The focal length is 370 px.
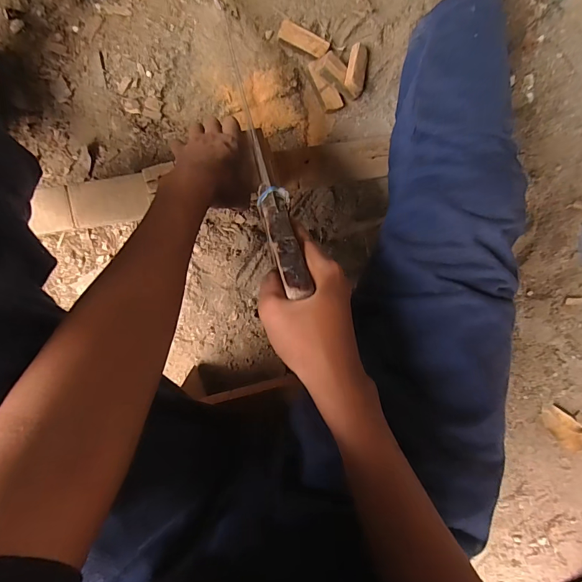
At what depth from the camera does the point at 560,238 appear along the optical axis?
1.918ft

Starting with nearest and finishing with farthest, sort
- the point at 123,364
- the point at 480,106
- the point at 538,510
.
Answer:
1. the point at 123,364
2. the point at 480,106
3. the point at 538,510

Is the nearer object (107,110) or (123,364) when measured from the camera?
(123,364)

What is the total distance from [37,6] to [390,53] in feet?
1.562

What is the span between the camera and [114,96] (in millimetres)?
493

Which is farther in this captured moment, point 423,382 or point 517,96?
point 517,96

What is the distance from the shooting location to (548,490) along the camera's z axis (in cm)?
62.0

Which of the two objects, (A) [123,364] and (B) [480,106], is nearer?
(A) [123,364]

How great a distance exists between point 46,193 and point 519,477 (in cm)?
82.6

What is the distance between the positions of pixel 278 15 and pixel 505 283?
1.508 ft

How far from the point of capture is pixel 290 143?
1.720 ft

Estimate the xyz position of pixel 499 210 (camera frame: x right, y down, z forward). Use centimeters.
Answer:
(17.9, -6.9, 31.7)

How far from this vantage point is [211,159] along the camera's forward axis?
1.147 ft

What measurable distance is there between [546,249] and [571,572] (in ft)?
1.836

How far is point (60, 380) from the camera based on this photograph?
0.586ft

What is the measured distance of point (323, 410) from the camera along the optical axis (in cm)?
24.8

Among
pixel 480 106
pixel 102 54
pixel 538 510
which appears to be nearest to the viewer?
pixel 480 106

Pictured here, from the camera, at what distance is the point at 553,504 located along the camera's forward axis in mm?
622

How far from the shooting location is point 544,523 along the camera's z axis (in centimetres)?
62.1

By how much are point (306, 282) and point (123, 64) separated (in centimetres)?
43.8

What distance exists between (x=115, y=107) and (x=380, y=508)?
54.8 cm

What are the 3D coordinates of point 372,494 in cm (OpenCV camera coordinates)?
(5.6, 13.8, 25.1)

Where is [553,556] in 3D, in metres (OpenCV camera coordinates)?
(0.447, 0.453, 0.630)
